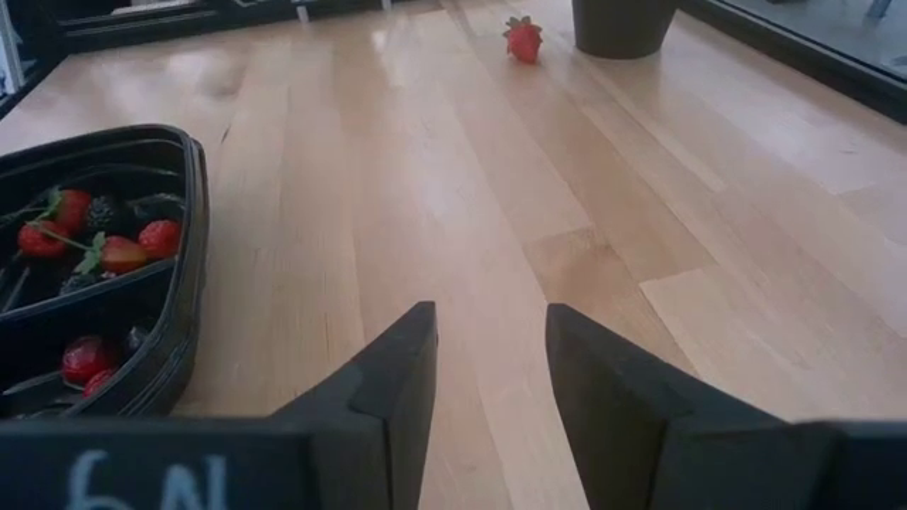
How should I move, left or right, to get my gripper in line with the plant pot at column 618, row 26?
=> right
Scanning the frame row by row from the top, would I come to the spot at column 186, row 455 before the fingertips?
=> no
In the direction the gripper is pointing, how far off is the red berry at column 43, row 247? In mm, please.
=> 161
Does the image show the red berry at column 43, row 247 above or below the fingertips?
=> above
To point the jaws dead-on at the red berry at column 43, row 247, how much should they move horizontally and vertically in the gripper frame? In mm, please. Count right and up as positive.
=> [-258, -36]
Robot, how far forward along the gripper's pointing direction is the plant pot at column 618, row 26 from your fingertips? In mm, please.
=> 352
